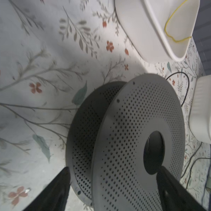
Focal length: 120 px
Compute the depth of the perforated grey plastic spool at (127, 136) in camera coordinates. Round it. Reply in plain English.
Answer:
Looks like 12 cm.
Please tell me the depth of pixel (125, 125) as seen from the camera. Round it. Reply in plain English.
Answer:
I'd estimate 12 cm.
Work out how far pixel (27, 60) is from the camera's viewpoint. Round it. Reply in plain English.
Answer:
Depth: 13 cm.
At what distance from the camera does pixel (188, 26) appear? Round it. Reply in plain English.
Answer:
Looks like 25 cm.
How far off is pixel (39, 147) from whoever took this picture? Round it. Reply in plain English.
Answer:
14 cm, roughly.
